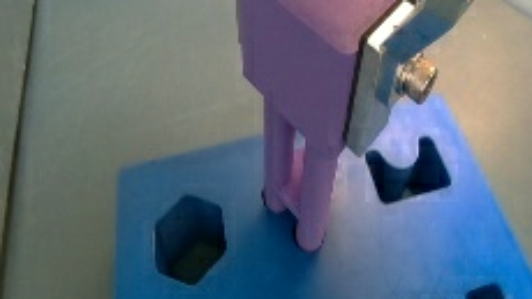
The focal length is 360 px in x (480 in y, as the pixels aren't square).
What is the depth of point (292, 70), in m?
0.148
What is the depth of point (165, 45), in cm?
34.7
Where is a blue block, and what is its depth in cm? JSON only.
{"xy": [431, 295], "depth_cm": 19.6}
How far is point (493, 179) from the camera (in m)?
0.293
